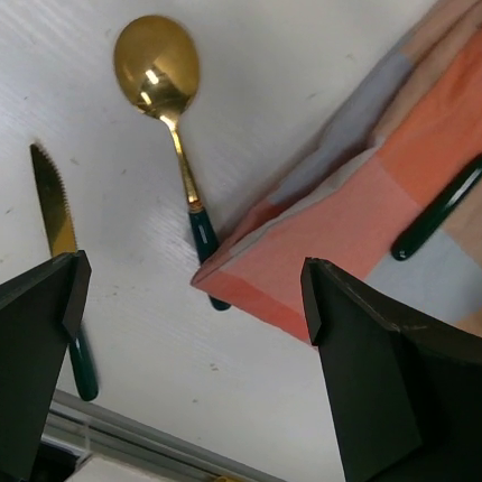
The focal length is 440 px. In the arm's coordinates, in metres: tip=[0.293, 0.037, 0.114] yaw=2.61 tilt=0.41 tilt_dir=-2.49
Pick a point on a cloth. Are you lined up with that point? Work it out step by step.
Cloth: at (454, 83)
Where the gripper would land: (169, 155)
Error right in the image ≈ 0.142 m
Error up in the image ≈ 0.041 m
Image right, in the arm's axes = (cos(yaw), sin(yaw)) = (cos(2.61), sin(2.61)) = (-0.862, 0.507)
Image up, in the arm's axes = (-sin(yaw), cos(yaw)) = (-0.507, -0.862)
Move = error right * image right + error up * image up = 0.142 * (-0.862, 0.507) + 0.041 * (-0.507, -0.862) = (-0.143, 0.037) m
Target = tip + move = (0.293, 0.037) + (-0.143, 0.037) = (0.150, 0.074) m
Distance to move = sqrt((-0.143)^2 + 0.037^2) = 0.148 m
Lined up (within 0.02 m)? 0.148 >= 0.02, so no
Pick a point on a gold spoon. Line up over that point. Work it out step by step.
Gold spoon: at (156, 53)
Where the gripper would land: (169, 155)
Error right in the image ≈ -0.004 m
Error up in the image ≈ 0.054 m
Image right, in the arm's axes = (cos(yaw), sin(yaw)) = (cos(2.61), sin(2.61)) = (-0.862, 0.507)
Image up, in the arm's axes = (-sin(yaw), cos(yaw)) = (-0.507, -0.862)
Move = error right * image right + error up * image up = -0.004 * (-0.862, 0.507) + 0.054 * (-0.507, -0.862) = (-0.024, -0.049) m
Target = tip + move = (0.293, 0.037) + (-0.024, -0.049) = (0.269, -0.012) m
Distance to move = sqrt((-0.024)^2 + (-0.049)^2) = 0.055 m
Lined up before moving (within 0.02 m)? 0.055 >= 0.02, so no
